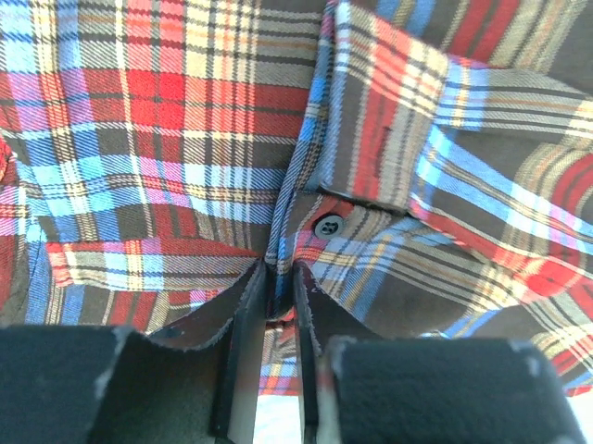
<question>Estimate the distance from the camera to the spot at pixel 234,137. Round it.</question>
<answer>13 centimeters</answer>
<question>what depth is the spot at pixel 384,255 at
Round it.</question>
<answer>17 centimeters</answer>
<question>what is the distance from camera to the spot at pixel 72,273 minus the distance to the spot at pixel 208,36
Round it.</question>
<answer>3 centimeters</answer>
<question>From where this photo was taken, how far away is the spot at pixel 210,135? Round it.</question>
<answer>13 centimeters</answer>
